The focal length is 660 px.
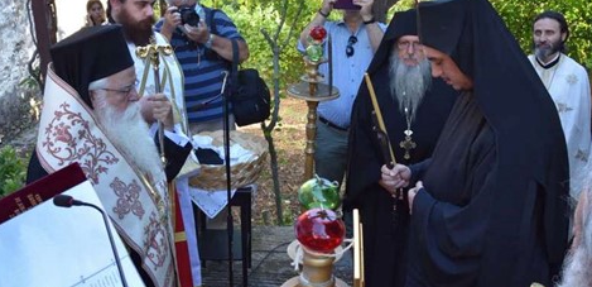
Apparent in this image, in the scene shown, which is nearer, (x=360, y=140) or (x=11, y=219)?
(x=11, y=219)

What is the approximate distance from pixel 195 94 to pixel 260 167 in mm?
780

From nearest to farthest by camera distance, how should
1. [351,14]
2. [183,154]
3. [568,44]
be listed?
[183,154] < [351,14] < [568,44]

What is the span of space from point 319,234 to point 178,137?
6.35 ft

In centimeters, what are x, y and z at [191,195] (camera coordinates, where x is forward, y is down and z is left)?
(419, 33, 66)

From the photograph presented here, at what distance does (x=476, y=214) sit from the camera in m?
2.49

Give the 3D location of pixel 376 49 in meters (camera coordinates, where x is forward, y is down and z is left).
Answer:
(4.32, -0.61, -0.53)

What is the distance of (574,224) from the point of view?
1694 millimetres

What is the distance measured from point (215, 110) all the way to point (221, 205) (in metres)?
0.75

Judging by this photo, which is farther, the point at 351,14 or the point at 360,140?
the point at 351,14

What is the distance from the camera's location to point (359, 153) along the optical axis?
3.97m

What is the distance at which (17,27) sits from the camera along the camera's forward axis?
29.7 feet

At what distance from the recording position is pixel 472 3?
99.2 inches

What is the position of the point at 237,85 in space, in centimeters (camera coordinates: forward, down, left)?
(452, -40, 40)

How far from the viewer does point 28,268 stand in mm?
2104

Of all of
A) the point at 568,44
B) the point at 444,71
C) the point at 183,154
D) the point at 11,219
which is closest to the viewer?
the point at 11,219

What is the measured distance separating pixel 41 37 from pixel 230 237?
2.02m

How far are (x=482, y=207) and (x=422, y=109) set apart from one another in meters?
1.52

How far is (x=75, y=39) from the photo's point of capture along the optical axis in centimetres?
272

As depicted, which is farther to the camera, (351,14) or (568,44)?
(568,44)

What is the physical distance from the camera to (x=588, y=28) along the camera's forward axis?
8081 mm

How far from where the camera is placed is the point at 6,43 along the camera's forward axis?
8.85 m

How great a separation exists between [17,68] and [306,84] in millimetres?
6483
